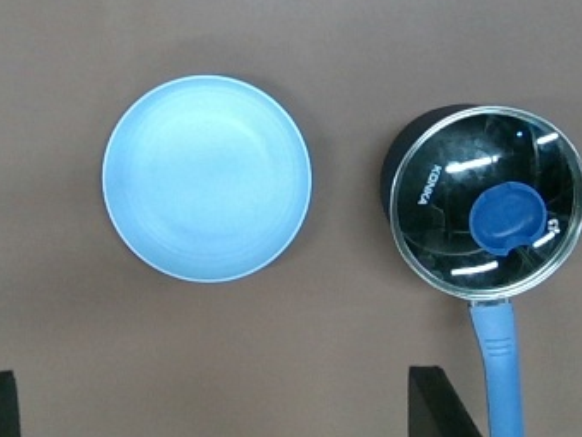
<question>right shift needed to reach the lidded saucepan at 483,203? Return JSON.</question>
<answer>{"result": true}</answer>
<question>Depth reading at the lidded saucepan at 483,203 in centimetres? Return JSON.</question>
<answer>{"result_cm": 54.8}</answer>
